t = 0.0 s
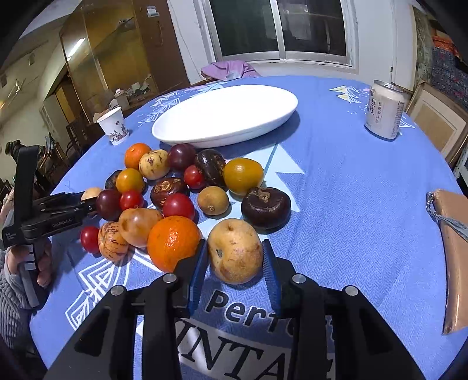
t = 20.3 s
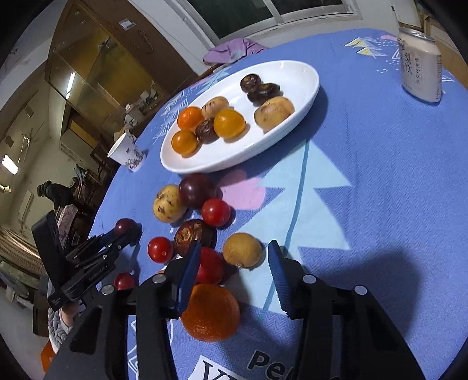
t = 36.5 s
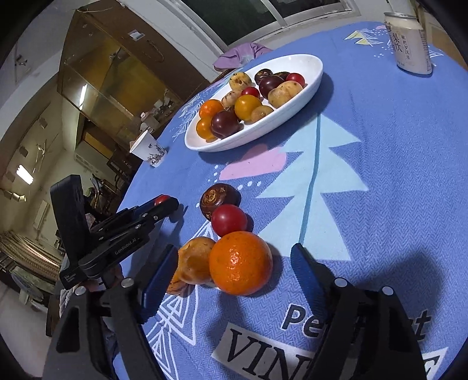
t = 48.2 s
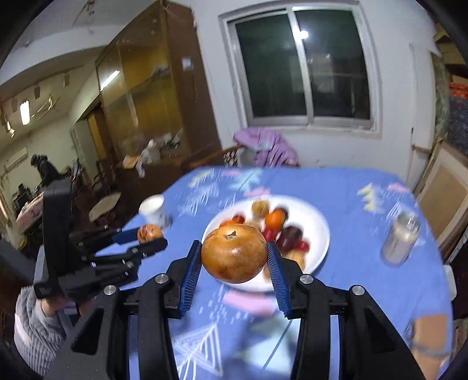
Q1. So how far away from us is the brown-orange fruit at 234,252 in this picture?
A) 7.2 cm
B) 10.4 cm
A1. B)

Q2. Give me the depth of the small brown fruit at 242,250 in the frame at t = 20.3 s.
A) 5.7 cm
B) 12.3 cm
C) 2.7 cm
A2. B)

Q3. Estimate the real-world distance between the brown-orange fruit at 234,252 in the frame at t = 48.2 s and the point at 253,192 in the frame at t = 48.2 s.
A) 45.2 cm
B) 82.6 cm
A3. A)

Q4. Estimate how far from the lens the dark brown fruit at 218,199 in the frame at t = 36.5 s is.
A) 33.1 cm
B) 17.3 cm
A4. B)

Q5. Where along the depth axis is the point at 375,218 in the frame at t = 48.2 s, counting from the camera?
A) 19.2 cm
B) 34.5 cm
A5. B)

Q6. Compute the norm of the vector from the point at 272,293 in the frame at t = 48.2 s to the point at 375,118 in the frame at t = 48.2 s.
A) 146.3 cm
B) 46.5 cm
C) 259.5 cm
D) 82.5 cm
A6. A)

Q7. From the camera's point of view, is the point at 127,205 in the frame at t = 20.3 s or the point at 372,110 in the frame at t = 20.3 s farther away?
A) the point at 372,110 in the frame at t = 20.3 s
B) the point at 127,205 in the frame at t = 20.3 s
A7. B)

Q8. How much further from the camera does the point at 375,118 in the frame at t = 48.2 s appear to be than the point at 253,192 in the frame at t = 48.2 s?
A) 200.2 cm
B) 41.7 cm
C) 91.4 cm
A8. B)

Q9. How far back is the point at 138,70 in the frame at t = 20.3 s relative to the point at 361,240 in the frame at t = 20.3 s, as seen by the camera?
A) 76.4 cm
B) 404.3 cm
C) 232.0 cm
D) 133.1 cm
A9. A)

